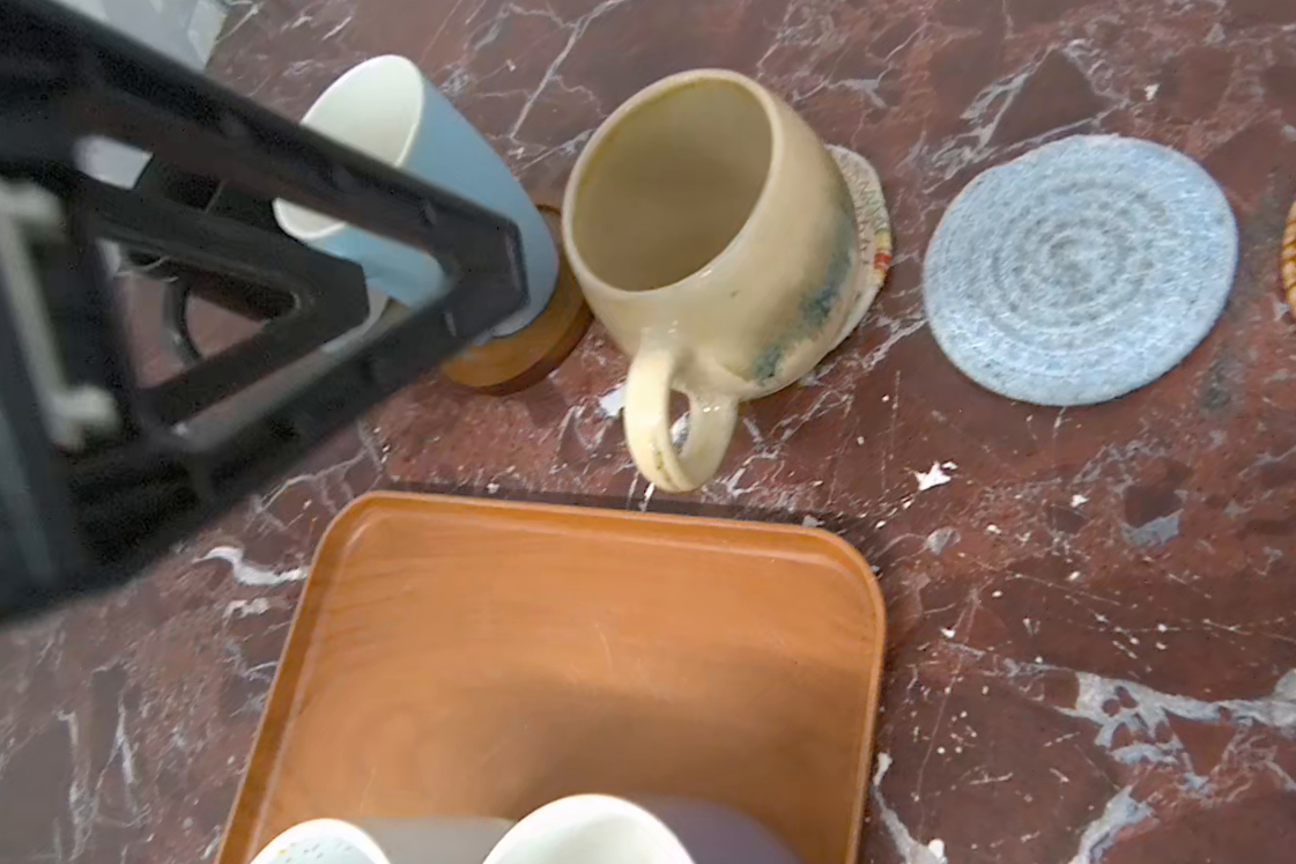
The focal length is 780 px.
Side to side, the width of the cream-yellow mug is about 9.3 cm.
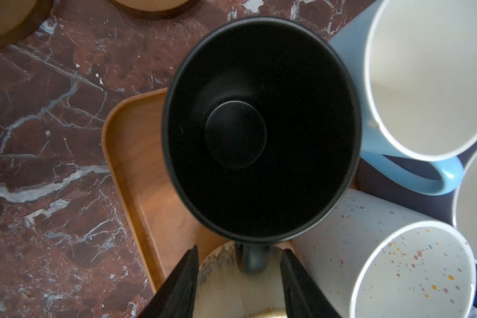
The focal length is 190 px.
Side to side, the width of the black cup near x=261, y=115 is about 8.6 cm.
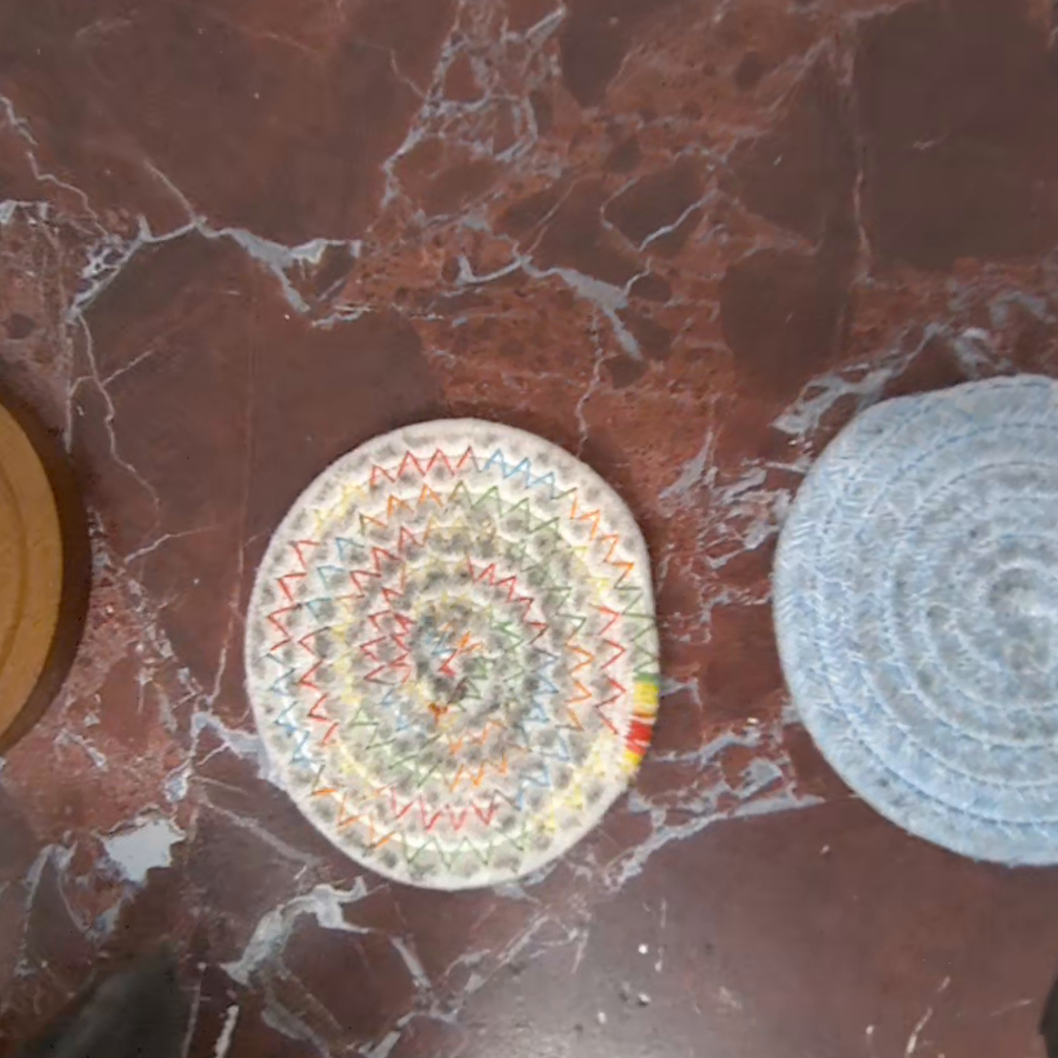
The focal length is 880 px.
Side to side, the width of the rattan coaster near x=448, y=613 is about 10.2 cm.
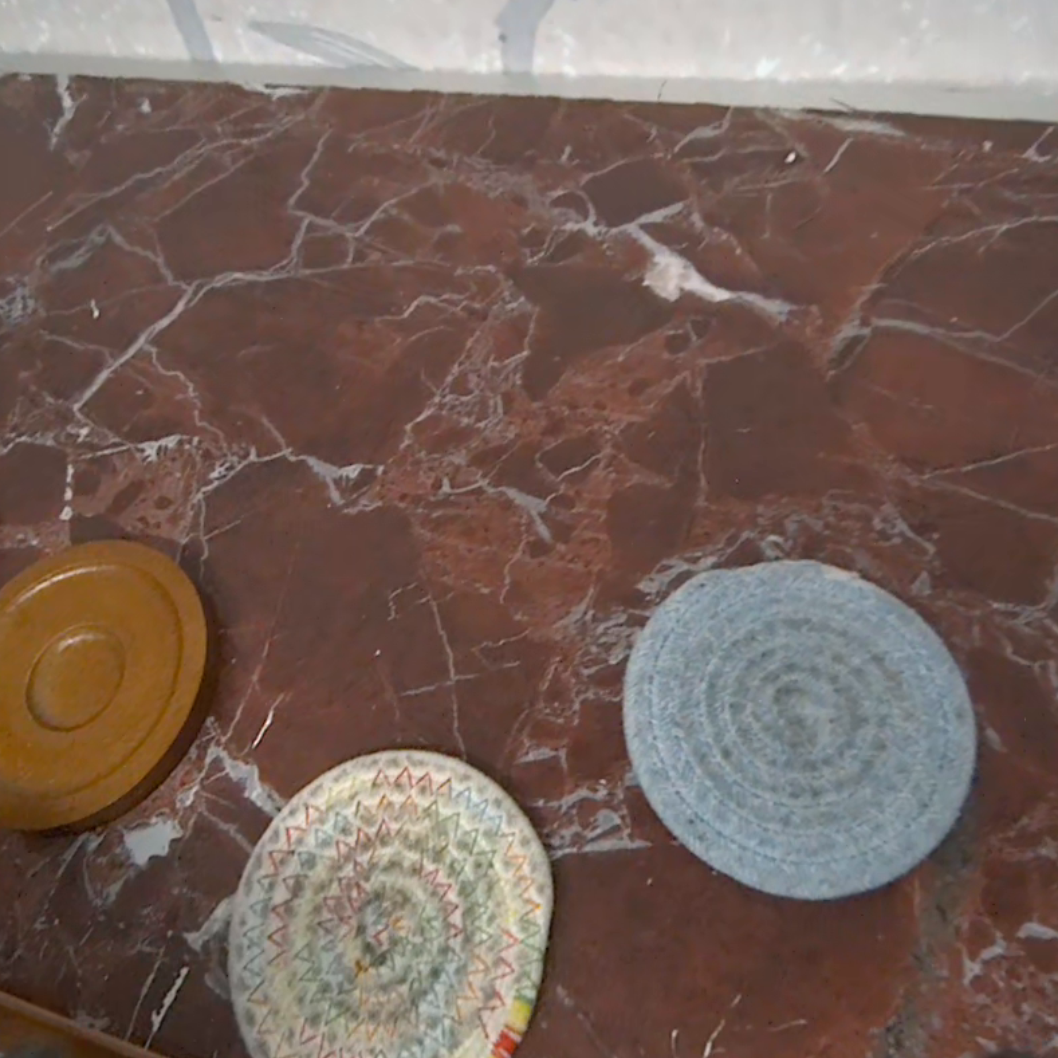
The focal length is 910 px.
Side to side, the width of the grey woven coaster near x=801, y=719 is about 10.7 cm.
